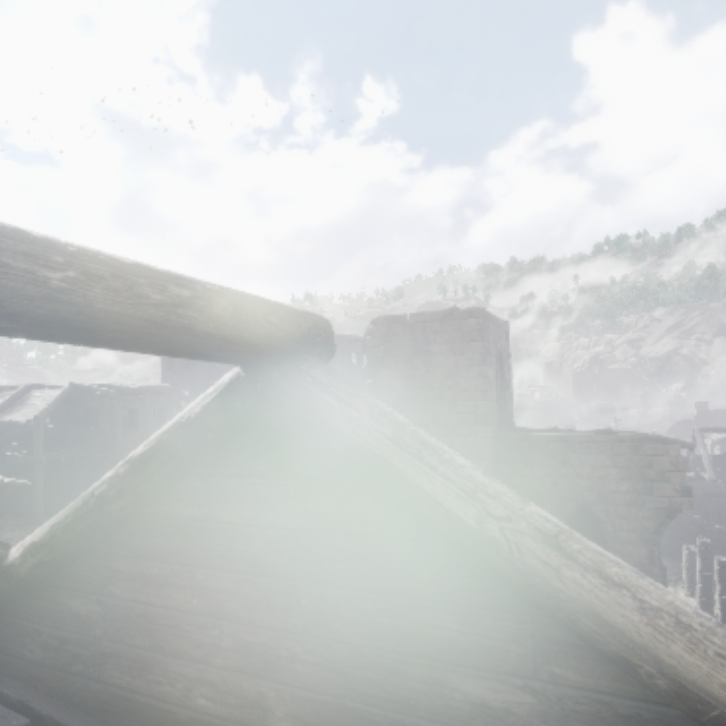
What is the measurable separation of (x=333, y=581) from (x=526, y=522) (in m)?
1.18

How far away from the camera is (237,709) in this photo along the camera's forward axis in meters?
3.89

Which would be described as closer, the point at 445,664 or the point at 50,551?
the point at 445,664

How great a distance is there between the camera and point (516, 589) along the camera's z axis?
3205 millimetres

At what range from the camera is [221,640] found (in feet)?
13.1

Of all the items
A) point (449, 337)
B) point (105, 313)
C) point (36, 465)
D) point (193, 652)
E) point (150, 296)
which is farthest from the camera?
point (36, 465)

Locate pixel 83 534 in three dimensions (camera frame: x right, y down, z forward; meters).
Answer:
(-2.04, 1.25, 4.38)

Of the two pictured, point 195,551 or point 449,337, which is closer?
point 195,551

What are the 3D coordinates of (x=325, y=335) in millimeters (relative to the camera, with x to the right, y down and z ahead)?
(-268, -182, 4188)

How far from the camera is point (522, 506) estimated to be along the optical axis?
329 centimetres

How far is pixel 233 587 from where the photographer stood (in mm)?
3975

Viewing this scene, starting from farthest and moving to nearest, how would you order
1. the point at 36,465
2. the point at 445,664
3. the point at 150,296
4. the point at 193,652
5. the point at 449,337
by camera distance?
the point at 36,465, the point at 449,337, the point at 193,652, the point at 445,664, the point at 150,296

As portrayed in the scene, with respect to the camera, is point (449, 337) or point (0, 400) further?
point (0, 400)

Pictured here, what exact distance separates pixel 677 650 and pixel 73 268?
2984 millimetres

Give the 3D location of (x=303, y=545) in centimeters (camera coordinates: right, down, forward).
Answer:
(-37, 110, 379)

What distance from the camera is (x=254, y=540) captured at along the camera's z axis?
394 centimetres

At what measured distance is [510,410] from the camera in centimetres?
2759

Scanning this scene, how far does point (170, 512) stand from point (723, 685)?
124 inches

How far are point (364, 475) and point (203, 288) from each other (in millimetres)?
1374

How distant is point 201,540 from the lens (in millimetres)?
4111

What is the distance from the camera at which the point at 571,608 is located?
3.01 meters

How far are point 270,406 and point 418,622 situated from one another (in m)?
1.50

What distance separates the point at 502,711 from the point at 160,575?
231 cm
